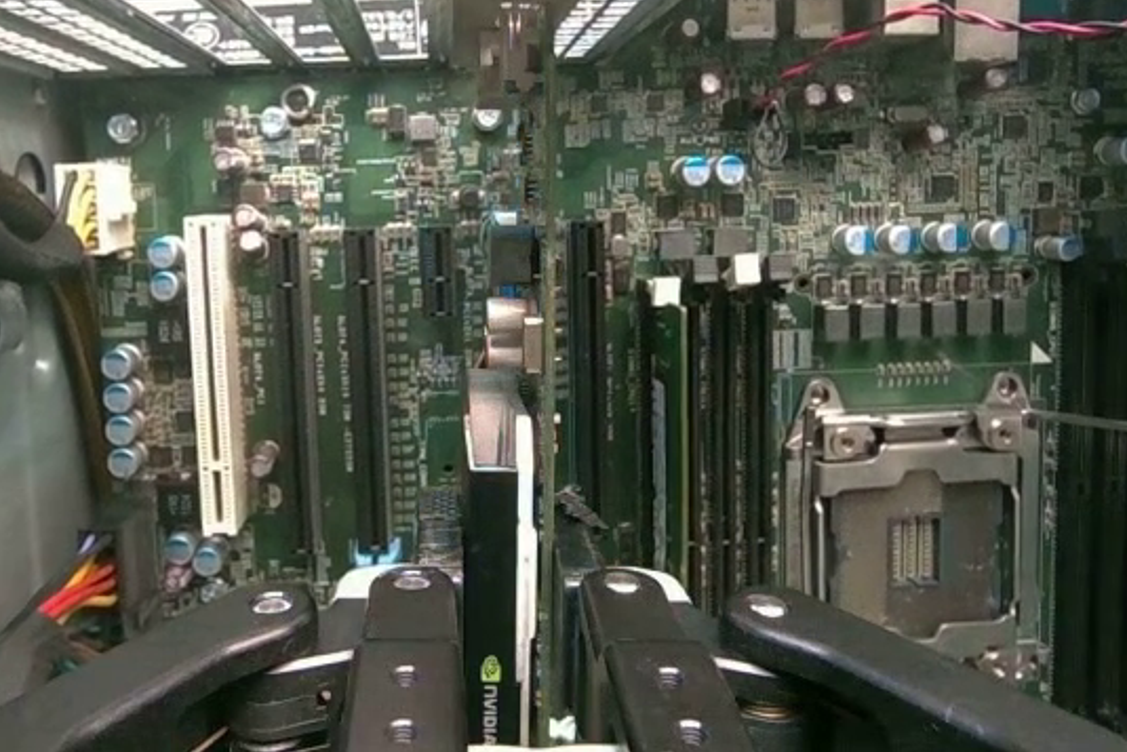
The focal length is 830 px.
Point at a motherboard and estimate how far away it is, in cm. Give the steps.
Location: (805, 323)
Edge pixels: (100, 272), (1061, 360)
Apparent size = sqrt((1061 - 100)**2 + (360 - 272)**2) = 965 px
Actual size ~ 27.6 cm
Depth = focal length * actual size / apparent size = 830 * 27.6 / 965 = 23.7 cm
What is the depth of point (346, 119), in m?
0.23
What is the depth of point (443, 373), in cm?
23.4
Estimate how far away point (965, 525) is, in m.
0.24
